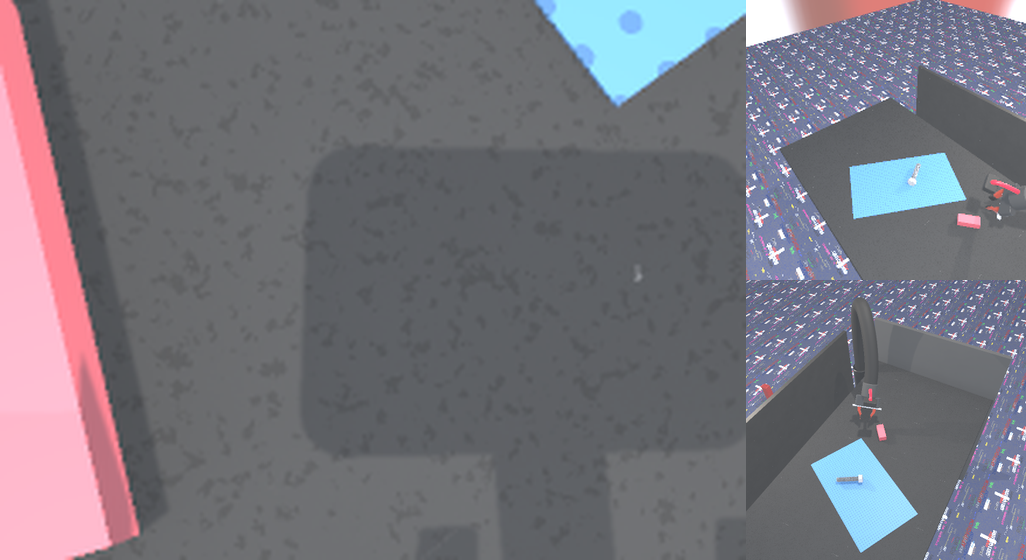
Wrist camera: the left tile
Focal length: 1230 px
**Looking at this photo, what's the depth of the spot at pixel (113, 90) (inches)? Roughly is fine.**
It's 7 inches away.

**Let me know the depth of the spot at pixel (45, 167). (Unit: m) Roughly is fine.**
0.17 meters.

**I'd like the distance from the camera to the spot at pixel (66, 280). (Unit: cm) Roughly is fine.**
16 centimeters or so.

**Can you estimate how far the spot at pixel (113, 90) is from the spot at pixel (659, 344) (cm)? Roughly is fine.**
9 centimeters or so.

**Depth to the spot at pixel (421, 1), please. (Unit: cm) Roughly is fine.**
The camera is 18 centimeters from the spot at pixel (421, 1).

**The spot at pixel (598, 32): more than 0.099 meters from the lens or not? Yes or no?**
Yes

